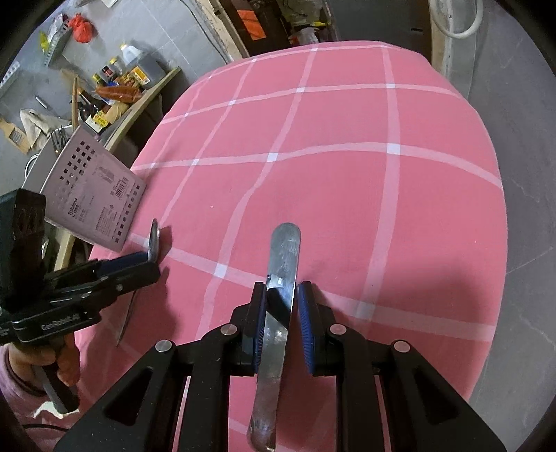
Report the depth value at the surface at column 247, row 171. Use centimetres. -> ~18.1 centimetres
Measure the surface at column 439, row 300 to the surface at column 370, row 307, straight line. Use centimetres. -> ~4.1 centimetres
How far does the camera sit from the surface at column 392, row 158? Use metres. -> ~0.125 metres
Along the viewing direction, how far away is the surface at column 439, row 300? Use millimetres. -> ~88 millimetres
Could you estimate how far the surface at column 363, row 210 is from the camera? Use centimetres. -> ~12.3 centimetres
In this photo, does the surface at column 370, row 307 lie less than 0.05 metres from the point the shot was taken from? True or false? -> false
